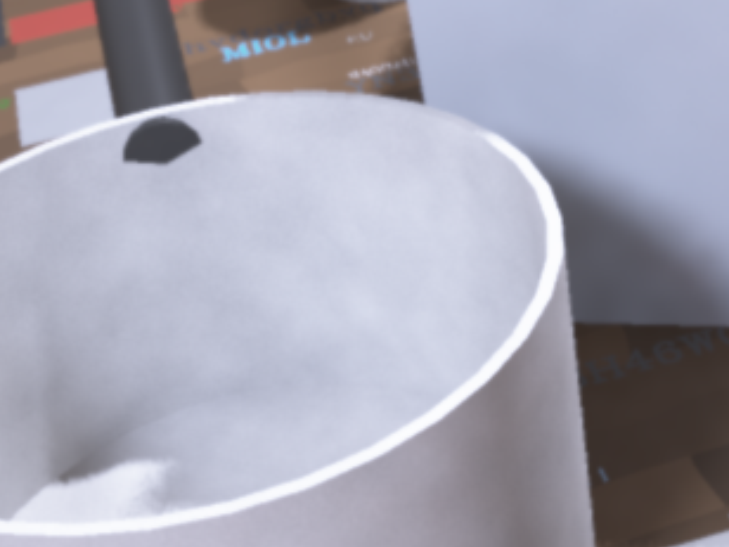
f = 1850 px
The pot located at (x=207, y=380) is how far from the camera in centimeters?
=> 52.8
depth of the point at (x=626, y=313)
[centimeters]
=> 53.3
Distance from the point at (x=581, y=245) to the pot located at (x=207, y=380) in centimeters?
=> 11.3
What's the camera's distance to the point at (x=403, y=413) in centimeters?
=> 51.2
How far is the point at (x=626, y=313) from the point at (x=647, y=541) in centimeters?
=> 9.3
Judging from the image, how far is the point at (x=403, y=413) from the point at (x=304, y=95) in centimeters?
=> 9.4
